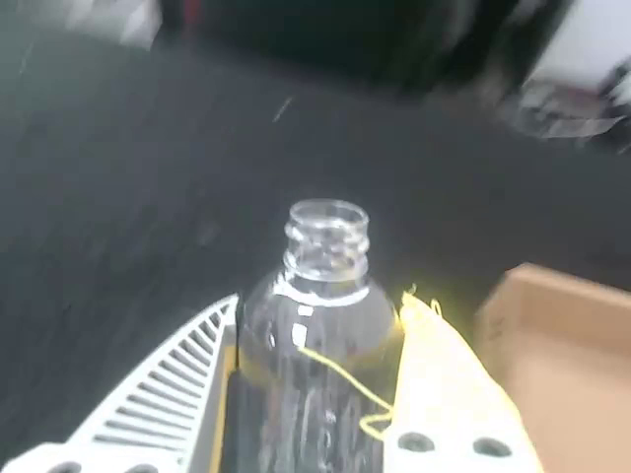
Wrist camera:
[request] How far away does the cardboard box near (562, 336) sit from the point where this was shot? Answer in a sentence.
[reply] It's roughly 28.5 centimetres from the lens.
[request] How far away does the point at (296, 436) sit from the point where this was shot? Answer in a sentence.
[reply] It's roughly 11.2 centimetres from the lens.
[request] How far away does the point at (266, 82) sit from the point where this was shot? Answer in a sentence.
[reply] It's roughly 44.2 centimetres from the lens.
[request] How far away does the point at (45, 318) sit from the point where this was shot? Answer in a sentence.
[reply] It's roughly 28.2 centimetres from the lens.
